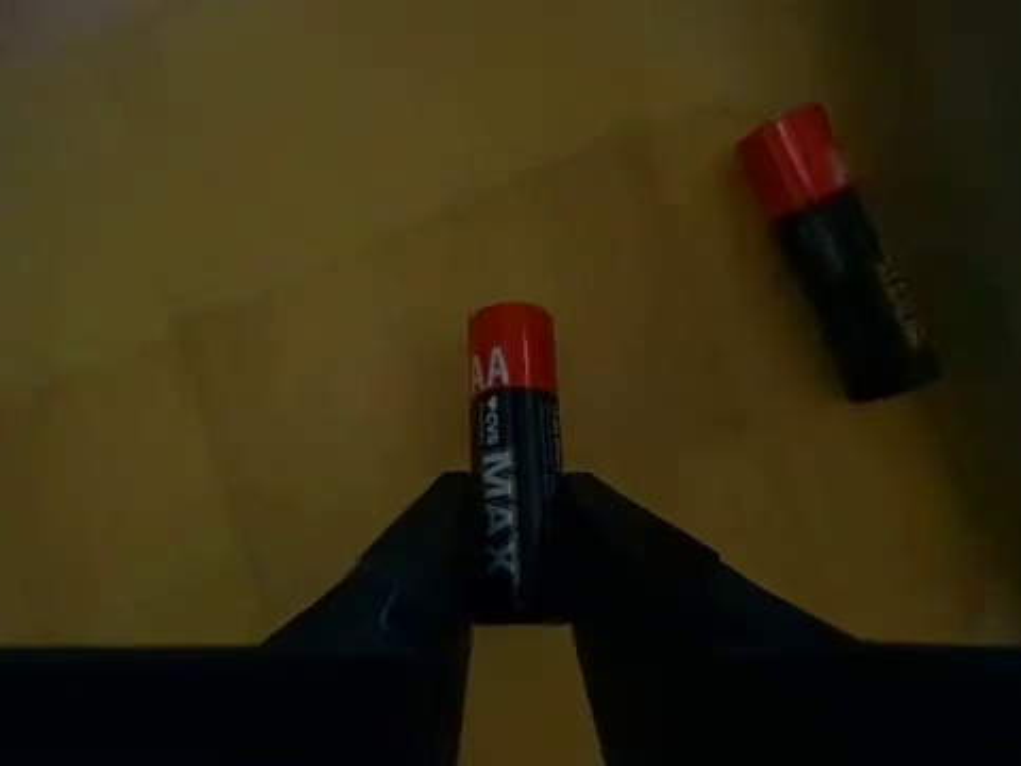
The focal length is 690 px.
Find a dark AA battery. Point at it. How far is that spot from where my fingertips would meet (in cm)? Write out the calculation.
Where the fingertips would meet: at (512, 504), depth ≈ 10.9 cm
Dark AA battery: at (513, 390), depth ≈ 10.0 cm
Ahead = object depth − fingertip depth = 10.0 − 10.9 = -0.9 cm
Right of the fingertips ≈ -0.1 cm
Down from the fingertips ≈ -1.8 cm
Total distance = √(ahead² + right² + down²) = √((-0.9)² + (-0.1)² + (-1.8)²) = 2.0 cm
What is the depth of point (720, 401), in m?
0.120
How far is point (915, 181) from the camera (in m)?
0.116
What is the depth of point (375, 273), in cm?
12.2
